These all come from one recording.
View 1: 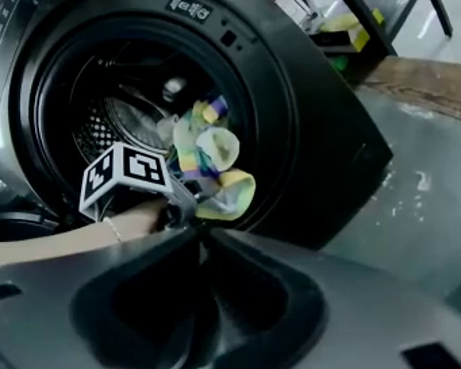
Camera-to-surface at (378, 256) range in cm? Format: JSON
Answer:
{"value_cm": 38.3}
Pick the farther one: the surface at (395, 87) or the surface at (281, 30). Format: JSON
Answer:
{"value": "surface at (395, 87)"}
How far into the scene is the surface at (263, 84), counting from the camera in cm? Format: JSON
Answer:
{"value_cm": 26.4}
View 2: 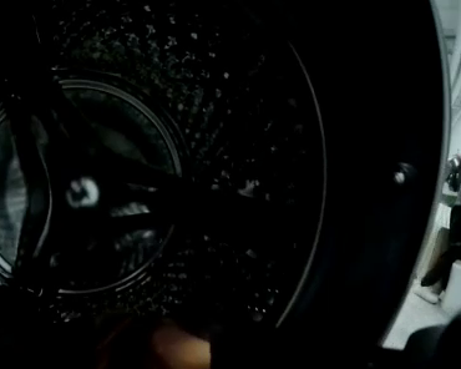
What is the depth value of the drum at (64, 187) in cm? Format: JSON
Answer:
{"value_cm": 28.5}
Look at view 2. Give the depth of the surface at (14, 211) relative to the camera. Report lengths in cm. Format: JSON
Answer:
{"value_cm": 19.9}
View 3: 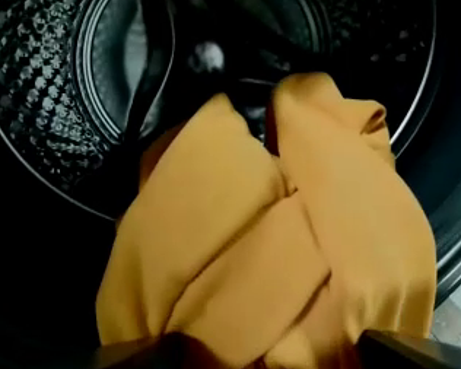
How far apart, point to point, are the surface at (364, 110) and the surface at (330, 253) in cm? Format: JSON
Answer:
{"value_cm": 9.8}
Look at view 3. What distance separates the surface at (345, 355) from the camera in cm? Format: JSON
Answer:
{"value_cm": 7.8}
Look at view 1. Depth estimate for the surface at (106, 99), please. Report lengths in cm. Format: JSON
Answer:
{"value_cm": 61.3}
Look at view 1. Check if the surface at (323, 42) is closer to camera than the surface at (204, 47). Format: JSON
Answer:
{"value": false}
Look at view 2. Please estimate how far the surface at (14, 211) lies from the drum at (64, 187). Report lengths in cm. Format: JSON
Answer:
{"value_cm": 11.5}
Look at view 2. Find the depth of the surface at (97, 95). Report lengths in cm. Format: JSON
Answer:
{"value_cm": 33.1}
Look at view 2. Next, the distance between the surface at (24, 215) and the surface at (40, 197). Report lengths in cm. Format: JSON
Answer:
{"value_cm": 5.2}
